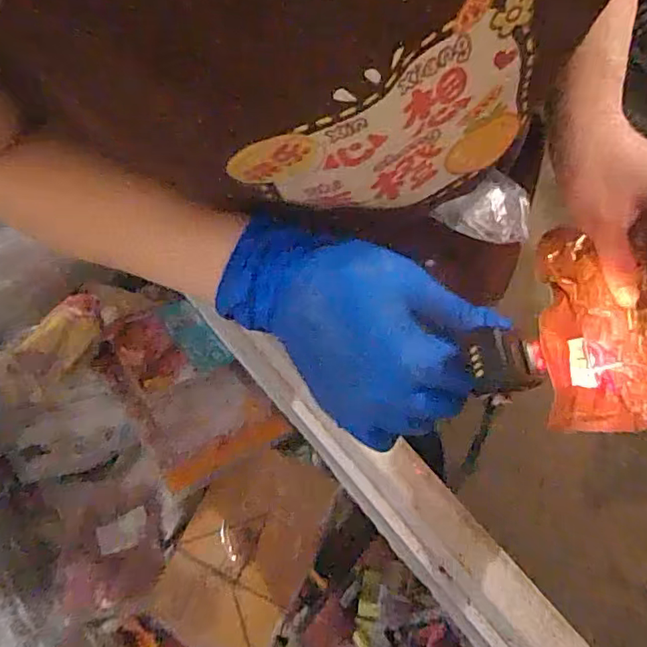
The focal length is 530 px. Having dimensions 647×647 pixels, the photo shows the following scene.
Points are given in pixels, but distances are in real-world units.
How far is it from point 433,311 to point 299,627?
2.182 feet

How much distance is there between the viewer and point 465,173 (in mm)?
287

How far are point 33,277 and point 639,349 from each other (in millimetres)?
709

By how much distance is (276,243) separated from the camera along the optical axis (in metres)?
0.269

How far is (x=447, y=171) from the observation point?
0.280 m

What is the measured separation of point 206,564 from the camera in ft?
2.307

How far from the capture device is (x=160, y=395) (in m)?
0.735

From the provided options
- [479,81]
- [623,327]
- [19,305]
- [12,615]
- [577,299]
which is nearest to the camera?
[479,81]

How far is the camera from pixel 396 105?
0.216 meters

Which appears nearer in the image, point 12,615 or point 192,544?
point 12,615

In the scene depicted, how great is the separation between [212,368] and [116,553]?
0.893 feet

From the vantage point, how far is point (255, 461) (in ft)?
2.525

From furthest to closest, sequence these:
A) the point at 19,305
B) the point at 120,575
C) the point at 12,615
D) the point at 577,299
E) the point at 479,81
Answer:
the point at 19,305
the point at 120,575
the point at 12,615
the point at 577,299
the point at 479,81

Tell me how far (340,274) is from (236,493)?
0.557m

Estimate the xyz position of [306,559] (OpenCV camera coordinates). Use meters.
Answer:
(-0.024, 0.335, 0.754)

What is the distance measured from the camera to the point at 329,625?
0.746 meters

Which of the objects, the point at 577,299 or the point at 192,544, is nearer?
the point at 577,299

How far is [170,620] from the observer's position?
707mm

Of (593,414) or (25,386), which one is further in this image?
(25,386)

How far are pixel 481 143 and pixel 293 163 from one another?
0.346 feet

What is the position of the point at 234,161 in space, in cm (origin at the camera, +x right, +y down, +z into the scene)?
(-3.7, -6.7, 22.0)

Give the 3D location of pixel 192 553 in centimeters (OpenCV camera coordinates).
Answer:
(-17.4, 30.5, 70.6)

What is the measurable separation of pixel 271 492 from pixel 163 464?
161 millimetres
